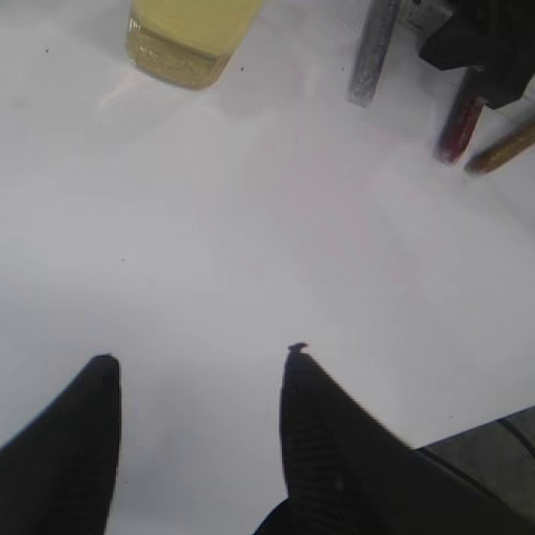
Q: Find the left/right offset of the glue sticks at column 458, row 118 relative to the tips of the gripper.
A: 16.7 centimetres to the right
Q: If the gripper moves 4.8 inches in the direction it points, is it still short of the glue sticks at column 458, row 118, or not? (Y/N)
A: Y
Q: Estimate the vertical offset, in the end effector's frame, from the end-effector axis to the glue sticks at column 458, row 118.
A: 2.4 centimetres up
